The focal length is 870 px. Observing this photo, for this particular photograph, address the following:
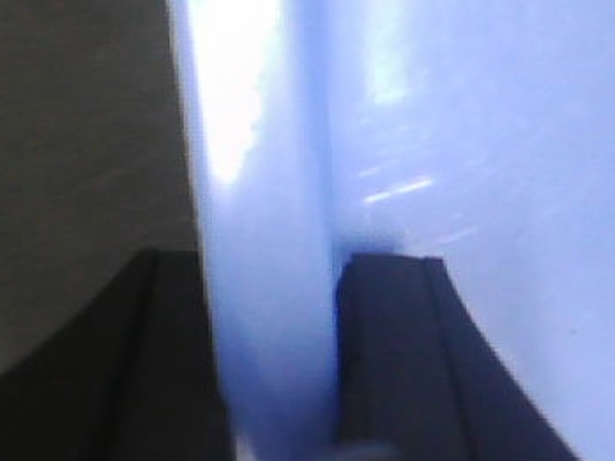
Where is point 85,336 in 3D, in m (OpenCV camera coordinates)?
(-0.023, 0.011, 0.093)

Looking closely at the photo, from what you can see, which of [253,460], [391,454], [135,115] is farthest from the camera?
[135,115]

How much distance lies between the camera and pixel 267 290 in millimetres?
97

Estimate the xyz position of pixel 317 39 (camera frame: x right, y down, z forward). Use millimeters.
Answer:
(2, -30, 134)

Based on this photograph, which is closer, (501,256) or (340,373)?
(340,373)

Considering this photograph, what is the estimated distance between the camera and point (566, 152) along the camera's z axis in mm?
140

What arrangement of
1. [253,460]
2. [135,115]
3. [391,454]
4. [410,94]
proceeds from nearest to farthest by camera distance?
[391,454]
[253,460]
[410,94]
[135,115]

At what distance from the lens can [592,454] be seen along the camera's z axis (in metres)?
0.168

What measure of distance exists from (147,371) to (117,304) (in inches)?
0.50

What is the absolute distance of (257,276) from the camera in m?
0.096

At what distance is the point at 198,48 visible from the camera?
0.090m

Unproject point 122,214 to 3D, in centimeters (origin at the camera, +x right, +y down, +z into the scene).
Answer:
(-6.8, -0.6, 31.8)

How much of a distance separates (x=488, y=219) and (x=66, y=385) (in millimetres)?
83

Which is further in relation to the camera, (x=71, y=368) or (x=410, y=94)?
(x=410, y=94)

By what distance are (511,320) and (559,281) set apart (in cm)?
1.1

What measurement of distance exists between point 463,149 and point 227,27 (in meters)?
0.063

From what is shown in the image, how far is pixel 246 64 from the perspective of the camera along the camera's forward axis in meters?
0.091

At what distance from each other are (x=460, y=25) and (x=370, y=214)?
3.5 centimetres

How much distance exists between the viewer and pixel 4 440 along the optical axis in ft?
0.240

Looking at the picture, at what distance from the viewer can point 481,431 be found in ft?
0.269

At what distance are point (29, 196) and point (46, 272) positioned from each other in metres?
0.030

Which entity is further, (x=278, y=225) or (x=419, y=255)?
(x=419, y=255)

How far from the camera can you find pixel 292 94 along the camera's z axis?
0.094 metres
